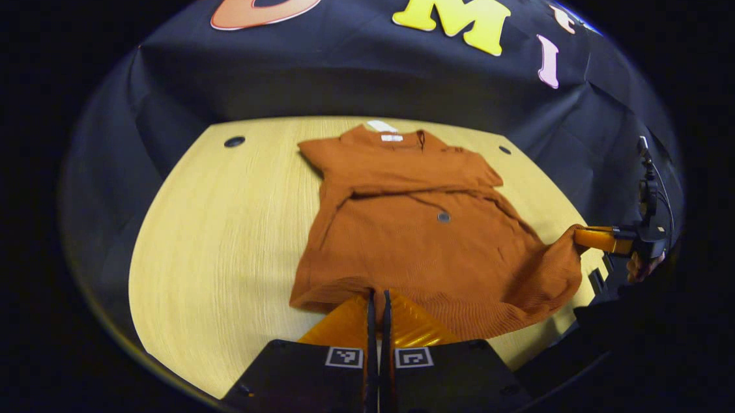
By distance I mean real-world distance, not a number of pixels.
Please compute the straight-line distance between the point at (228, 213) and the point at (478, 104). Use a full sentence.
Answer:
The distance from the point at (228, 213) to the point at (478, 104) is 74.7 centimeters.
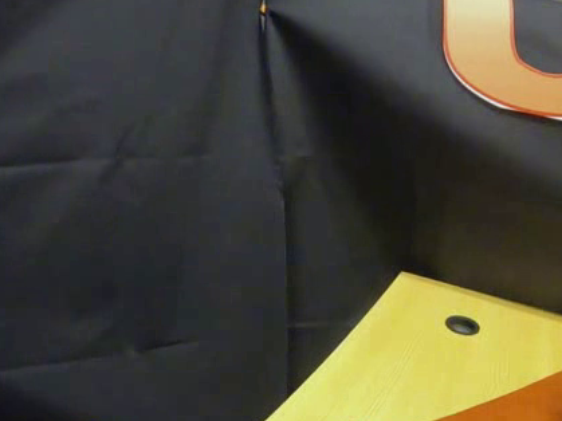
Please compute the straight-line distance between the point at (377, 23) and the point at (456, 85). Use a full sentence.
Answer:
The distance from the point at (377, 23) to the point at (456, 85) is 16.1 centimeters.
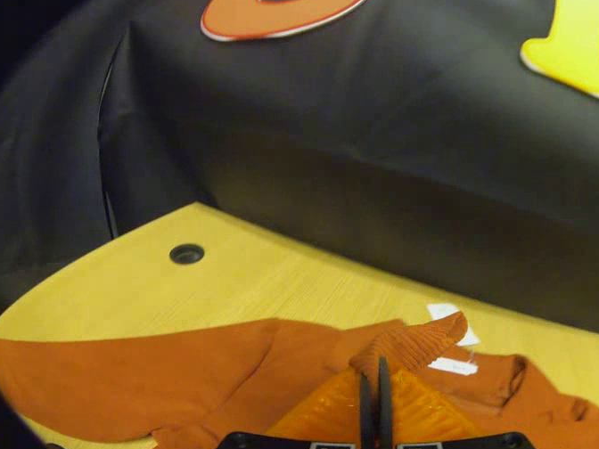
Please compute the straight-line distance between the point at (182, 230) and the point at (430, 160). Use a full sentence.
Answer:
The distance from the point at (182, 230) to the point at (430, 160) is 37.8 centimeters.
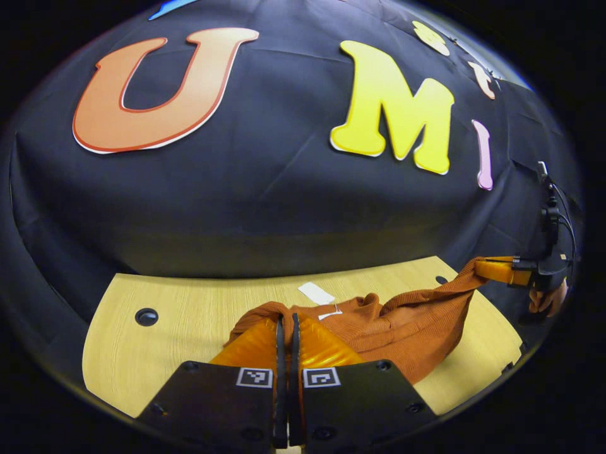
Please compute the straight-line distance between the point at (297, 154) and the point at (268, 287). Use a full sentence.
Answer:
The distance from the point at (297, 154) to the point at (268, 287) is 33.5 centimeters.
